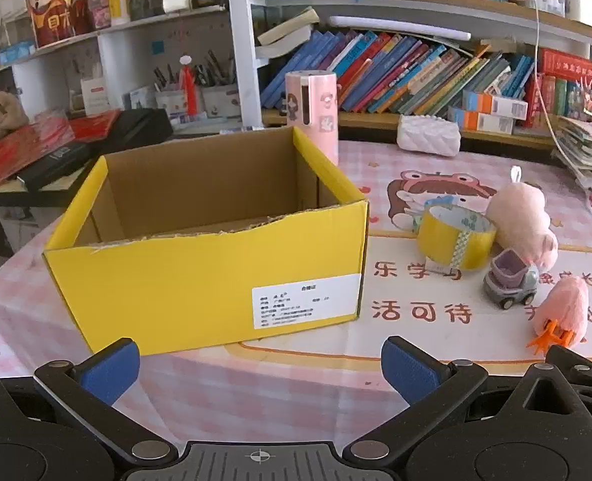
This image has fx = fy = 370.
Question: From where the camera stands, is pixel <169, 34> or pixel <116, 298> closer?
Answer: pixel <116, 298>

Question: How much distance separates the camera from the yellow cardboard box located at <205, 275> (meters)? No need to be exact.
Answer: approximately 0.26 meters

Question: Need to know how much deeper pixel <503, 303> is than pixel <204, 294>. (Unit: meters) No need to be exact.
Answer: approximately 0.06 meters

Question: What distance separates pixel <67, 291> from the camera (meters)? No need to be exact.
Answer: approximately 0.24 meters

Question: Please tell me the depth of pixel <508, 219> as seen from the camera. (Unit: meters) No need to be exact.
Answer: approximately 0.37 meters

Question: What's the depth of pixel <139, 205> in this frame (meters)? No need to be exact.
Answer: approximately 0.43 meters

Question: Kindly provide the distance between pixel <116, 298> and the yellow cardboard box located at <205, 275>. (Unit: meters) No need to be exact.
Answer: approximately 0.07 meters

